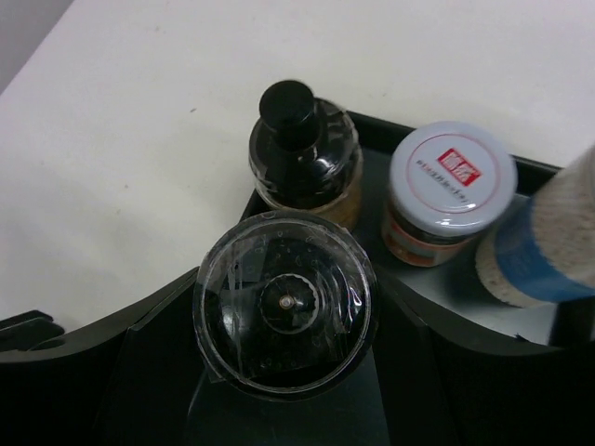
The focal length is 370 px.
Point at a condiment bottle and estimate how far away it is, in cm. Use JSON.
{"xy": [307, 160], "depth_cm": 17.8}
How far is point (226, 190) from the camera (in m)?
0.308
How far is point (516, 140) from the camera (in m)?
0.285
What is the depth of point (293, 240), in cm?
12.6
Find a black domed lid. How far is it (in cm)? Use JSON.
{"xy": [288, 102], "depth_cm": 15.6}
